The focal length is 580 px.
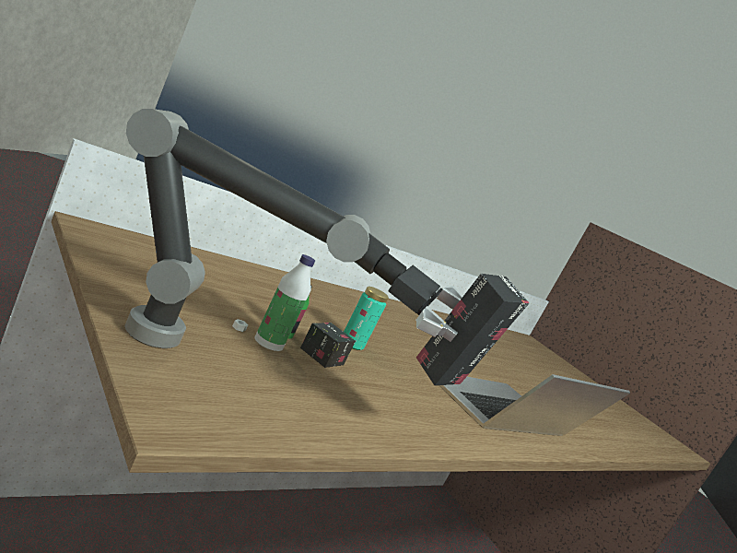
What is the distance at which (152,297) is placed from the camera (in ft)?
3.241

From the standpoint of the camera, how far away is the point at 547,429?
146.1 centimetres

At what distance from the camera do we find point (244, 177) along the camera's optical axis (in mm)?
961

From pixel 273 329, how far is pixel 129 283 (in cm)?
30.4

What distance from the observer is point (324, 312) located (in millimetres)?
1577

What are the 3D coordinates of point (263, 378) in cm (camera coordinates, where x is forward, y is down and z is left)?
(106.5, 18.6, 19.2)

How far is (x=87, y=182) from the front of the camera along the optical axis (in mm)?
1368

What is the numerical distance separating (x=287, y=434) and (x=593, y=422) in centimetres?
120.9

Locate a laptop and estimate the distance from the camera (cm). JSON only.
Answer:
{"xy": [536, 407], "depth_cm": 132.7}

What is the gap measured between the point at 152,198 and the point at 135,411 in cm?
34.5

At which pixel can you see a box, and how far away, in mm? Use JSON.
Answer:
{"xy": [327, 344], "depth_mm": 1235}

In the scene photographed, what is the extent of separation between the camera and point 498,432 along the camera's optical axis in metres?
1.352

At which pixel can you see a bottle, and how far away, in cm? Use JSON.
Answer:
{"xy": [286, 306], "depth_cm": 117.2}

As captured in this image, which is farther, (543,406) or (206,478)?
(206,478)

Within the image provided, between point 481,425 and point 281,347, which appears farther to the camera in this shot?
point 481,425

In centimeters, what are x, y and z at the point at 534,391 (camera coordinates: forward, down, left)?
(125.0, 24.6, -35.6)

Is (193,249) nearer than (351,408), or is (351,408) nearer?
(351,408)

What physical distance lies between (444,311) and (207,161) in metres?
1.445

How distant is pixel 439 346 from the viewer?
100.4cm

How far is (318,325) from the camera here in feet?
4.134
